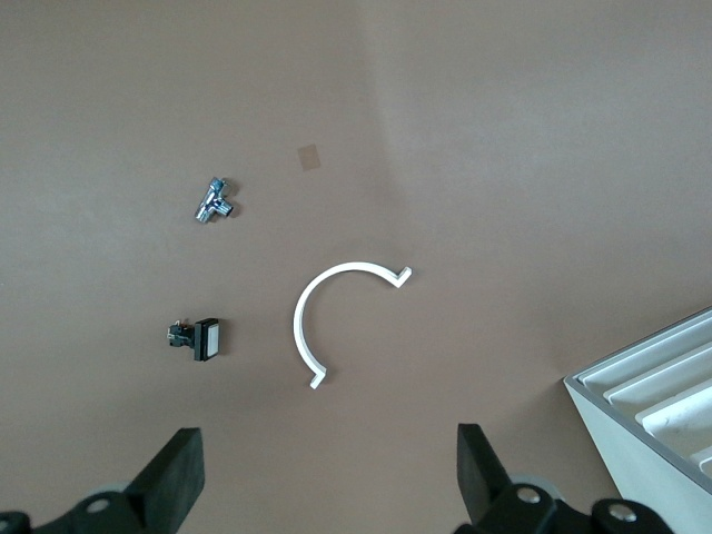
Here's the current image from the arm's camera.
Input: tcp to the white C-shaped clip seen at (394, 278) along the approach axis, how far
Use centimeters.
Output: 38.7 centimeters.
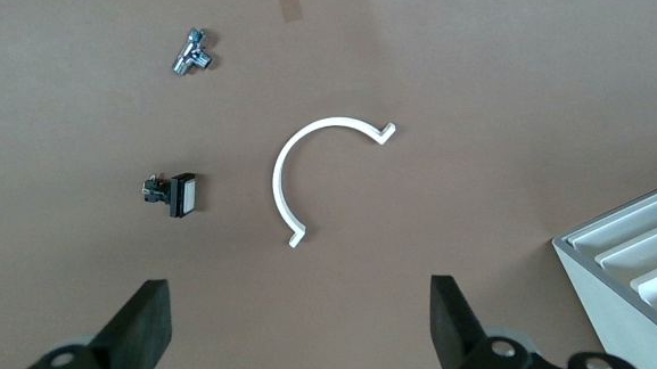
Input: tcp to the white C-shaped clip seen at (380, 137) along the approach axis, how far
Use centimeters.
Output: 37.8 centimeters.
